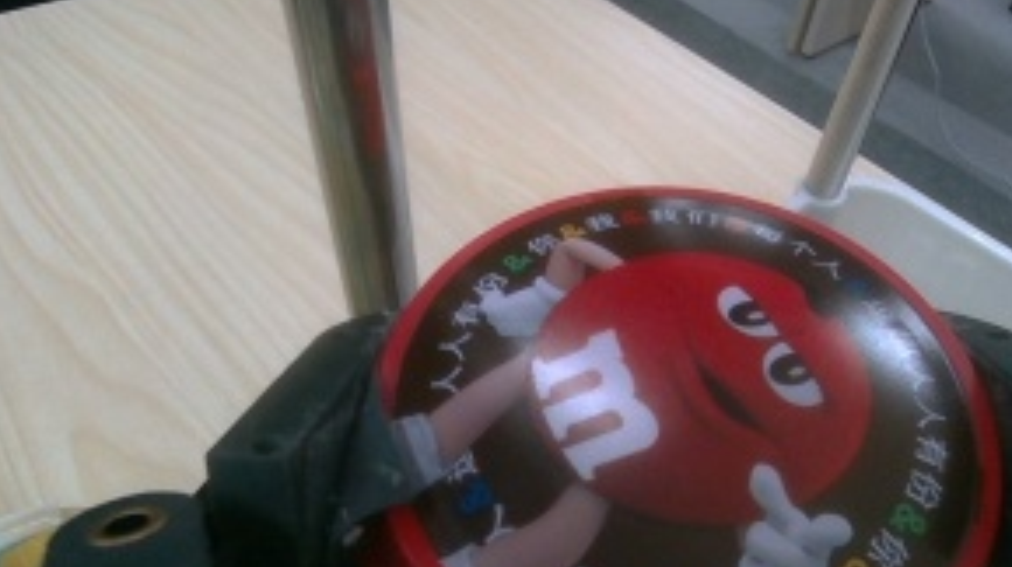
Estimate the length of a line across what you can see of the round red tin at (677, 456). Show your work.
Physical size ≈ 6.0 cm
Edges: (414, 456), (999, 456)
Size in the image = 999 - 414 = 585 px
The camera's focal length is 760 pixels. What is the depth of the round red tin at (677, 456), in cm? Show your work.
Distance = focal length · physical size / size in the image = 760 · 6.0 / 585 = 7.8 cm
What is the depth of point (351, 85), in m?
0.09
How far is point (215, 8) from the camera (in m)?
0.43
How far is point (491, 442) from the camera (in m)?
0.07
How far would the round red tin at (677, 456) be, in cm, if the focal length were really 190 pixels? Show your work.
Distance = focal length · physical size / size in the image = 190 · 6.0 / 585 = 1.9 cm
